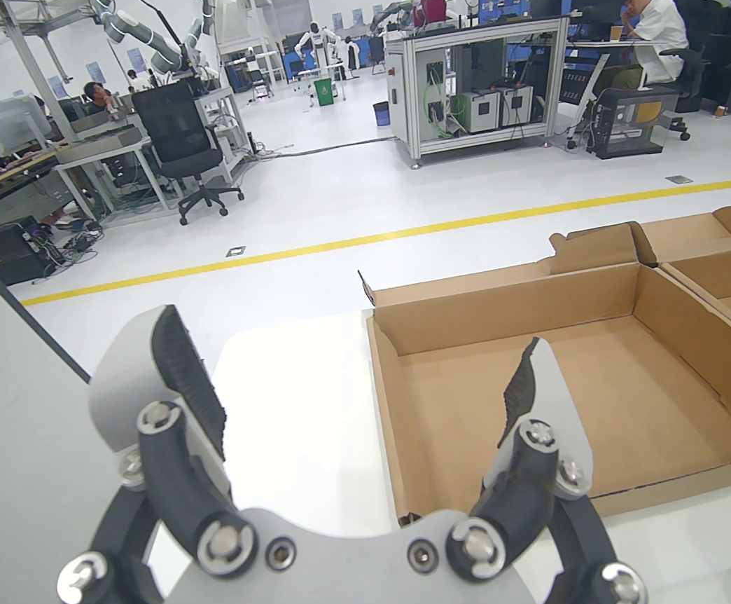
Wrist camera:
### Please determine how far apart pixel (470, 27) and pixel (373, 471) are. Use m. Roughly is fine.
3.3 meters

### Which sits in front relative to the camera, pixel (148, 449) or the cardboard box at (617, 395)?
pixel (148, 449)

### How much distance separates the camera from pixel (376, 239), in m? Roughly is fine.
2.2 meters

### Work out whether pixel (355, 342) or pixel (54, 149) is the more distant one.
pixel (54, 149)

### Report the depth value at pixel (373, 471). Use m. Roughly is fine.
0.3 meters

